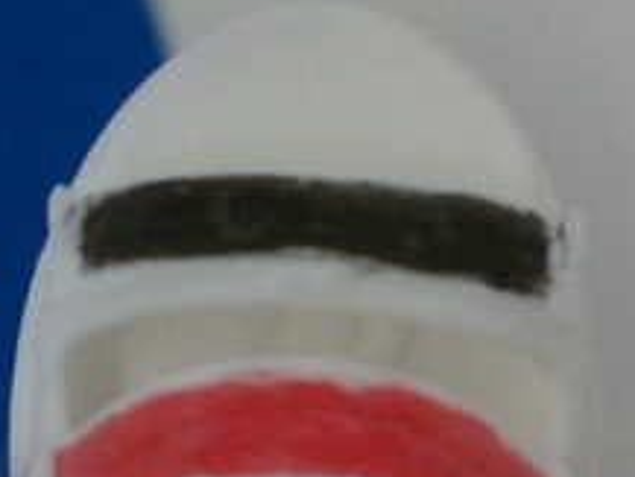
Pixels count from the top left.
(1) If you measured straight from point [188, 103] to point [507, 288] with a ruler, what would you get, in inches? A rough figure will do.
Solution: around 6 in
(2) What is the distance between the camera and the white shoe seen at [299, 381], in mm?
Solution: around 105 mm
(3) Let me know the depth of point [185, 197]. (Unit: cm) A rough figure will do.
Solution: around 12 cm
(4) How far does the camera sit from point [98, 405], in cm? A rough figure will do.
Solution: around 11 cm
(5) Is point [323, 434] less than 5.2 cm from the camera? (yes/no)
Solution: no
